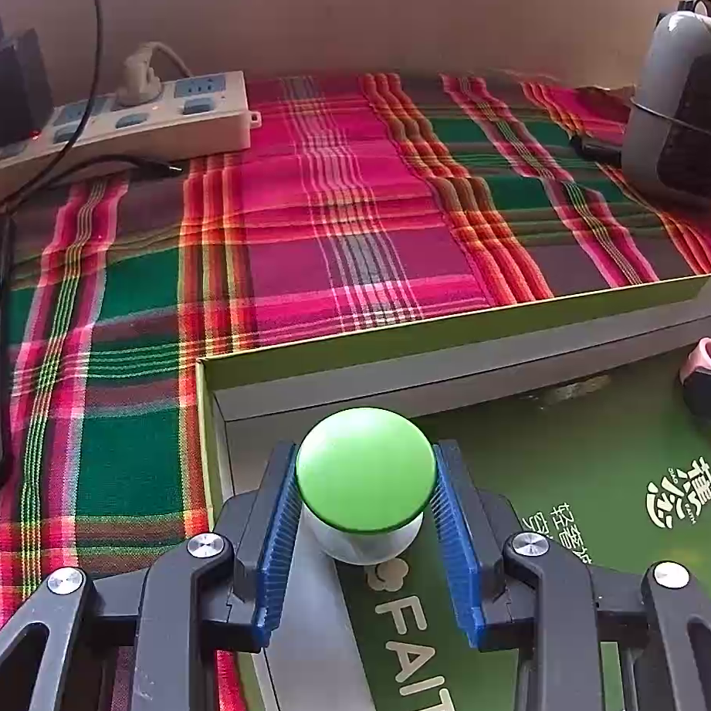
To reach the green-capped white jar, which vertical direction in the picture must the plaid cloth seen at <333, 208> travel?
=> Down.
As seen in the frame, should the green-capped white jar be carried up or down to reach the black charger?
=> Up.
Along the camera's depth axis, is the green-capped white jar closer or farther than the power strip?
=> Closer.
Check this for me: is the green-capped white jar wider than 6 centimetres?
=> No.
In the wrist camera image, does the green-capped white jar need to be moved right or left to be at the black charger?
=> Left.
